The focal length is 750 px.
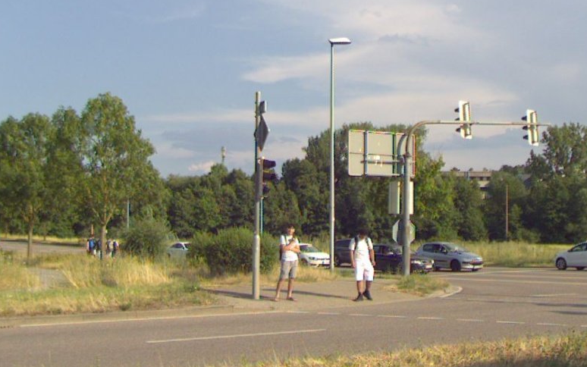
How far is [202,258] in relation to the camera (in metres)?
24.2

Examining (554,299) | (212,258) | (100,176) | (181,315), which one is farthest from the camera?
(100,176)

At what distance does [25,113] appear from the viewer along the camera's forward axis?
46.1 meters

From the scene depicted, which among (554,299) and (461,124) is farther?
(461,124)

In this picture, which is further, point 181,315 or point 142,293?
point 142,293

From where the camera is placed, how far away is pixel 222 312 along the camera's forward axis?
13.7 meters

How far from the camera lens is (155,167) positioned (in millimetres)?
39832

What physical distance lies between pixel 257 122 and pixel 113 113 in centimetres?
2258

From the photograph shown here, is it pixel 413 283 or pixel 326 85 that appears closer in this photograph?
pixel 413 283

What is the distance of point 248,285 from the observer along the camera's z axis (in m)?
17.4

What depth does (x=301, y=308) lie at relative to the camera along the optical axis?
14.4 meters

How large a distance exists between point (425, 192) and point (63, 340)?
45.8 meters

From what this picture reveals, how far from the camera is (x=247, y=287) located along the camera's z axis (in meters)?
16.7

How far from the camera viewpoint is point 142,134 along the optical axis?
131 feet

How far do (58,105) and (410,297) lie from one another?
86.5ft

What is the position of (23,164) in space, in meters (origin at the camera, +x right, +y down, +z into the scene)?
(-16.65, -1.14, 45.83)

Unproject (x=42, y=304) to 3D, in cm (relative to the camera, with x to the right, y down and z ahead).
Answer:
(-446, 206, 1311)

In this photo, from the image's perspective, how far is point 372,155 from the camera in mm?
26270

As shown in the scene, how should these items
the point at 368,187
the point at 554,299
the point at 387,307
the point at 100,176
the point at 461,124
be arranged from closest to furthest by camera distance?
the point at 387,307 → the point at 554,299 → the point at 461,124 → the point at 100,176 → the point at 368,187

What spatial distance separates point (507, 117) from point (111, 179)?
18414 millimetres

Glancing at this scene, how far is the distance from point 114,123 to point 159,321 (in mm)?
29665

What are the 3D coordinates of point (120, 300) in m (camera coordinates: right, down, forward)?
(-3.23, 2.09, 13.79)

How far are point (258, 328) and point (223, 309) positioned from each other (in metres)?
3.15
